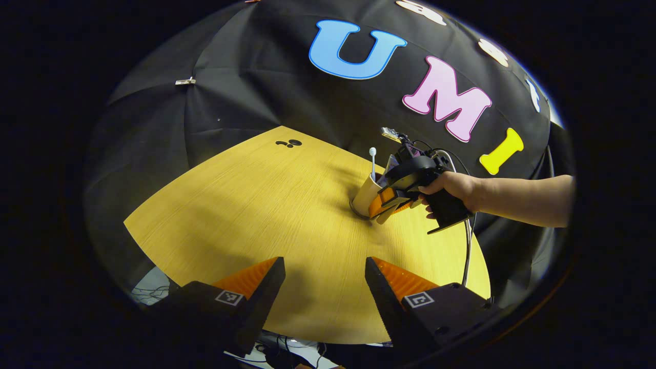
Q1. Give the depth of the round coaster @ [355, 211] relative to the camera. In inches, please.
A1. 16.4

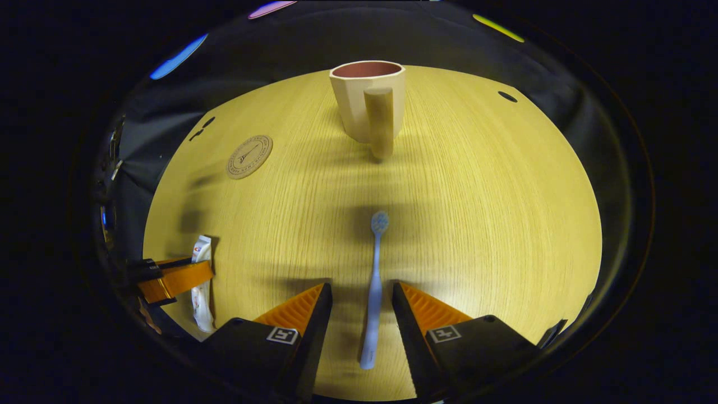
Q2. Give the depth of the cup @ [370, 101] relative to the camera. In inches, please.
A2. 4.3

